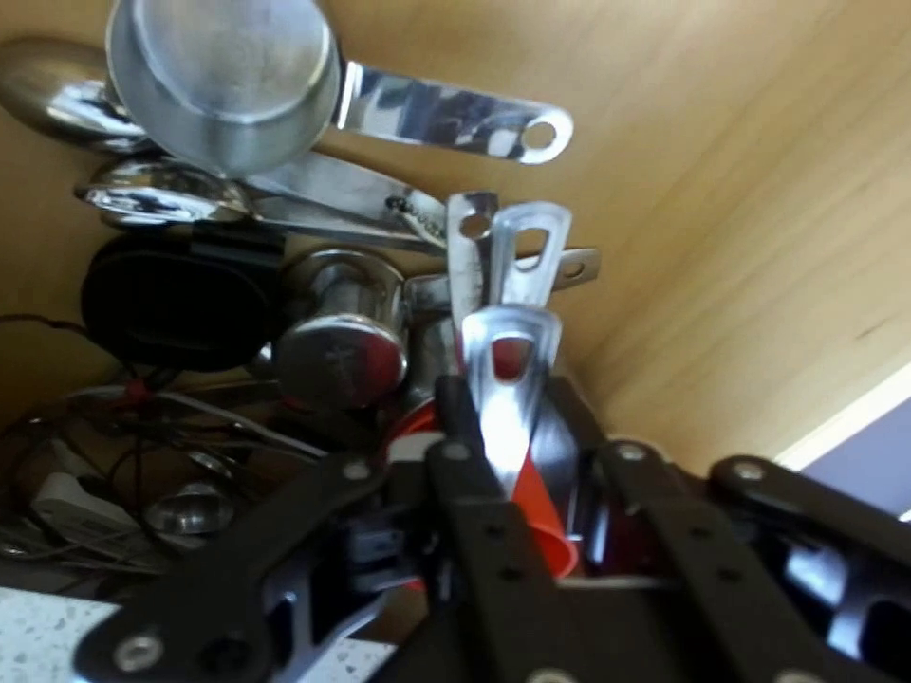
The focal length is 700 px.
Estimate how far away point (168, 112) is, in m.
0.189
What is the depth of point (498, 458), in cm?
16.0
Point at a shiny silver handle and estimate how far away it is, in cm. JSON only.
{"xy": [399, 107], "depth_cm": 17.8}
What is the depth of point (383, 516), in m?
0.118
